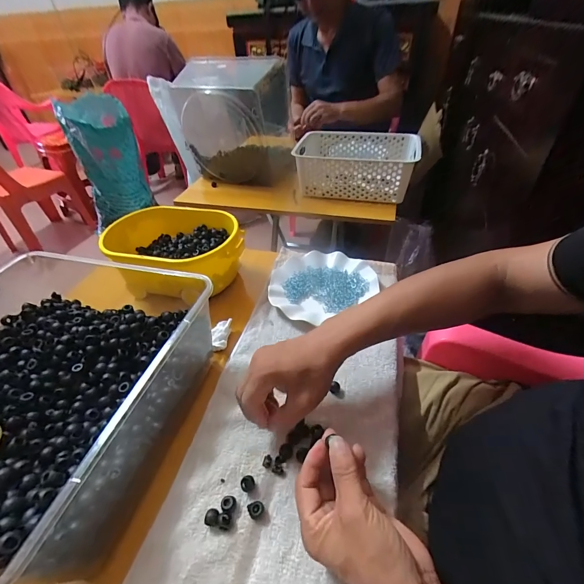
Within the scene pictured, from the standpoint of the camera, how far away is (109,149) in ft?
4.45

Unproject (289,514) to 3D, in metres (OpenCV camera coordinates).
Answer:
(-0.003, 0.225, 0.318)

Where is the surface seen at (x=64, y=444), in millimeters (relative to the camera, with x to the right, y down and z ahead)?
(-238, 160, 329)

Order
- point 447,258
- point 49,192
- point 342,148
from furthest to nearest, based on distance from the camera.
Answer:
point 49,192, point 447,258, point 342,148

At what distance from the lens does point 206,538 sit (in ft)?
1.01

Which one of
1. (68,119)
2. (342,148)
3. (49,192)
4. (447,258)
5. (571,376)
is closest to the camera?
(571,376)

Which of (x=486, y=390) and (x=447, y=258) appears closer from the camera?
(x=486, y=390)

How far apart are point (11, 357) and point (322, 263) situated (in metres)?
0.48

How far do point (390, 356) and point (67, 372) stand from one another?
41.8 centimetres

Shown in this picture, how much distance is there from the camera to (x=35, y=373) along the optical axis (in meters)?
0.37

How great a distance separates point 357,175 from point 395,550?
2.424 feet

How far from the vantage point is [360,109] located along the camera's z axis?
46.60 inches

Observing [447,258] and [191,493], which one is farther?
[447,258]

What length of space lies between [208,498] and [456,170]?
183.5cm

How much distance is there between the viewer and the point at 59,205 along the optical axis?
6.113 feet

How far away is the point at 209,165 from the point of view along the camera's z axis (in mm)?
933

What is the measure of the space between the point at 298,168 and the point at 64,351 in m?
0.63

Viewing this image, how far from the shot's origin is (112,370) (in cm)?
38.2

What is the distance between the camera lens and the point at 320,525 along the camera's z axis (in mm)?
268

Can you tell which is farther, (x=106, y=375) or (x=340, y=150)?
(x=340, y=150)

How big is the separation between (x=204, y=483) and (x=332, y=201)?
70.7 centimetres

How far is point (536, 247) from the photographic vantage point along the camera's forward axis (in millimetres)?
361

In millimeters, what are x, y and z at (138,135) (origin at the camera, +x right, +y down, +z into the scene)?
(-1004, -1022, 2060)
